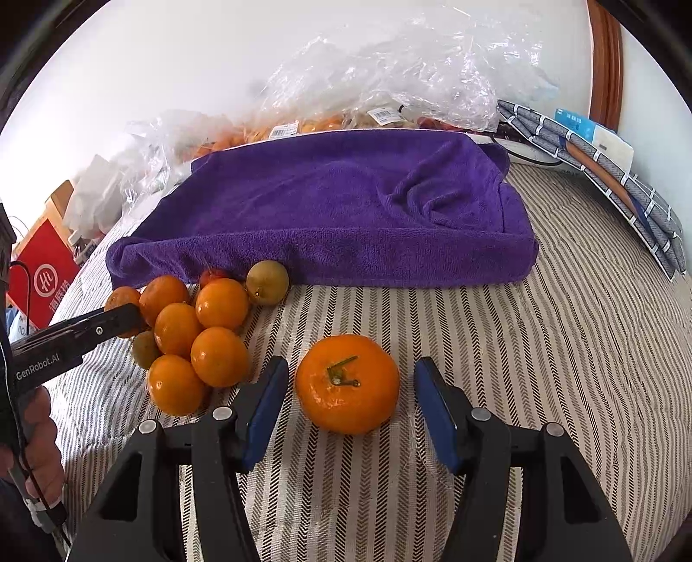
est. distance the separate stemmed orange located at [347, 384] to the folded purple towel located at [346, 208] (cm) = 16.1
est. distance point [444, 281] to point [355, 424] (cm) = 9.6
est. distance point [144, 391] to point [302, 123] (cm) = 38.8
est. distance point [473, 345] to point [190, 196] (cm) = 31.2
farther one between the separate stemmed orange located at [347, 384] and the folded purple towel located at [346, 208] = folded purple towel
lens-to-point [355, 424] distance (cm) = 8.8
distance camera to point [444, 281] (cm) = 14.8
